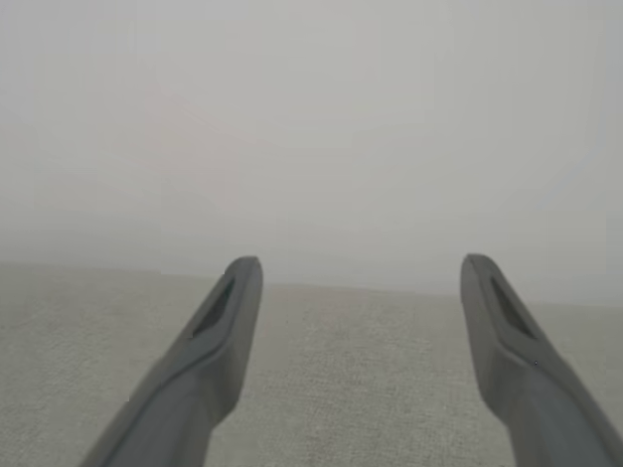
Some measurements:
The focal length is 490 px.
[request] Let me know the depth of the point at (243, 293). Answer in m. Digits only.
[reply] 0.102
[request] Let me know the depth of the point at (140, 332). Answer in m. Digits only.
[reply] 0.392
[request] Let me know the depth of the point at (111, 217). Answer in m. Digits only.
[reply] 0.642
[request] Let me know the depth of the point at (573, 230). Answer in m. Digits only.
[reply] 0.504
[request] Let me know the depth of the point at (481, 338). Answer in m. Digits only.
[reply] 0.088
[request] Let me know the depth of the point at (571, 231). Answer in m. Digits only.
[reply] 0.505
